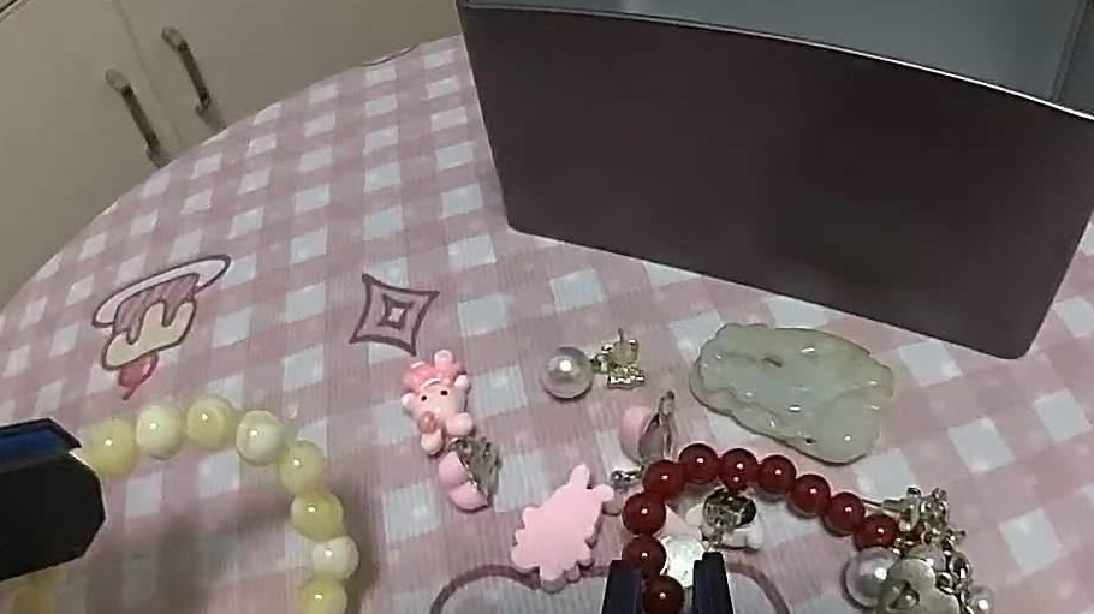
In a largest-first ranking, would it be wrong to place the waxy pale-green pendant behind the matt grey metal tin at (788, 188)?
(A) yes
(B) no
B
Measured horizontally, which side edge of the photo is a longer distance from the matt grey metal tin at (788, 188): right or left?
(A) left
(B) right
A
